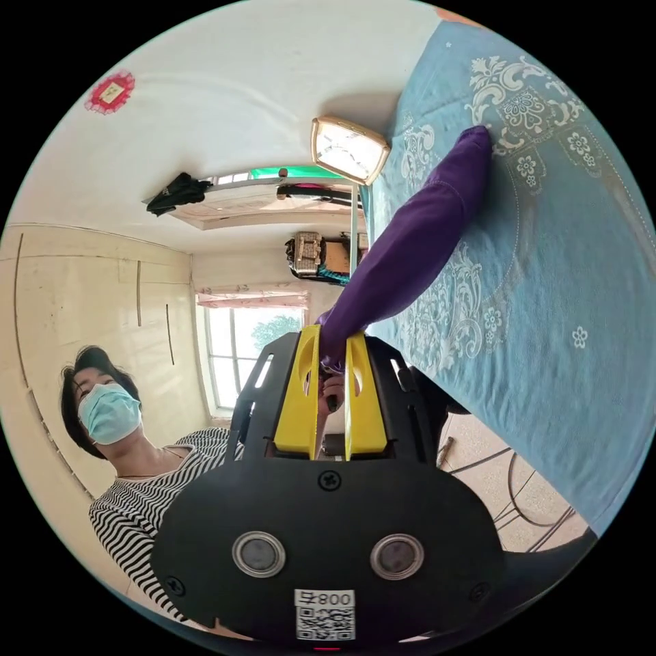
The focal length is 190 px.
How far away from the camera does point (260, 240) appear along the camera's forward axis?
2692 mm

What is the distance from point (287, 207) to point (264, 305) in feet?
6.41

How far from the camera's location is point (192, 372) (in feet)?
11.30

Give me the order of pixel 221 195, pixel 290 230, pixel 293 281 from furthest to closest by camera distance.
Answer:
pixel 293 281, pixel 290 230, pixel 221 195

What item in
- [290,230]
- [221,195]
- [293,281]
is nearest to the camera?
[221,195]

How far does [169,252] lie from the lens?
251.2cm

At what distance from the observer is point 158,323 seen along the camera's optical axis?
2496 mm

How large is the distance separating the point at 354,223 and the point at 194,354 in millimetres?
4068

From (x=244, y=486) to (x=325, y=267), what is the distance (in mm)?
2785

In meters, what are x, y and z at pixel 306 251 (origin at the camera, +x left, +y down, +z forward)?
(0.306, -1.131, 2.432)

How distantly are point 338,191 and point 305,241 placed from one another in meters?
1.34

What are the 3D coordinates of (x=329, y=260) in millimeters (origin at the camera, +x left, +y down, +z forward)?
(-8, -1070, 2641)

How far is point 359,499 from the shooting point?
0.04m

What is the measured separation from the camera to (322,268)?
8.610ft

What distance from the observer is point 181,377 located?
311.6cm

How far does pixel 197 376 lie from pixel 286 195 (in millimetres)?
4048

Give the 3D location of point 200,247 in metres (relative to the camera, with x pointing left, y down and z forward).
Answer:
(2.275, -1.554, 2.727)

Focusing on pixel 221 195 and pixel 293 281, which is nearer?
pixel 221 195

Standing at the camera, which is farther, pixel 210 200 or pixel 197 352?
pixel 197 352

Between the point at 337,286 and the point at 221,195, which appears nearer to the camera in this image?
the point at 221,195

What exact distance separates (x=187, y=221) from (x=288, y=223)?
1.27 meters

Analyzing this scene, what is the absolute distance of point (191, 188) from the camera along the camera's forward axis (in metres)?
0.93

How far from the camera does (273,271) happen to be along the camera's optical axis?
10.624 ft
